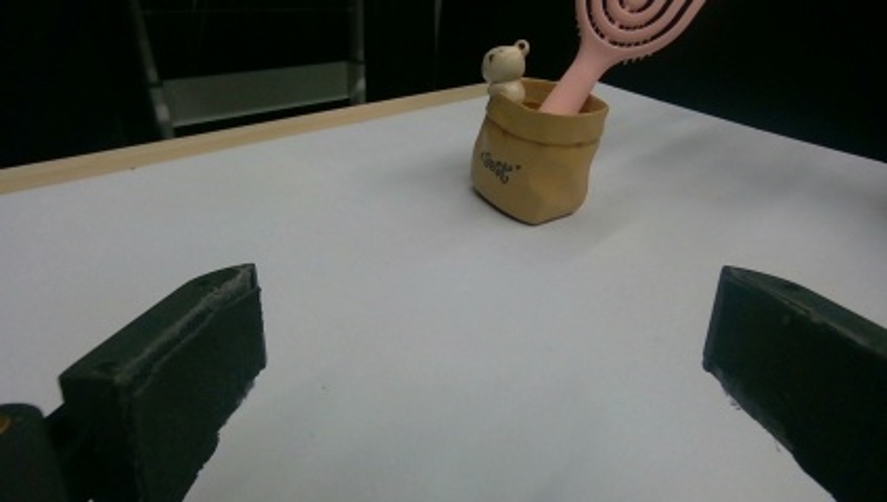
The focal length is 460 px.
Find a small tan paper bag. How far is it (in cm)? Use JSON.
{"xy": [534, 145], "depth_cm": 27.7}
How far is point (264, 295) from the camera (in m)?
0.23
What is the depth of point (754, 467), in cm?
17.8
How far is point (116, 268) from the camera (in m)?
0.24
